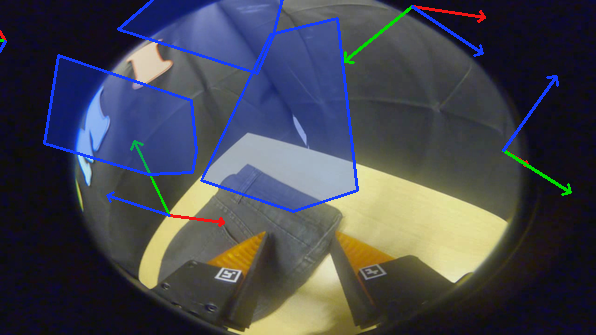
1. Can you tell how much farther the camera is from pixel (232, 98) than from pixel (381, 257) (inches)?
around 17.2 inches
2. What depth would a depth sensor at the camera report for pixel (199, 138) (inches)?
around 20.5 inches
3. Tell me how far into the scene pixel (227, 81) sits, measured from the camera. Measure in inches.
around 18.5 inches
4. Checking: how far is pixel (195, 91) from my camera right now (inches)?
around 16.5 inches
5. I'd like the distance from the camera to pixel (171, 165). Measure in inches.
around 18.8 inches
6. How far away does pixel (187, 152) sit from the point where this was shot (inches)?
around 20.0 inches
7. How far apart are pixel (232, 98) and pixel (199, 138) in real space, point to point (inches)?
around 9.2 inches
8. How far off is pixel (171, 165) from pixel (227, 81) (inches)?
around 18.3 inches
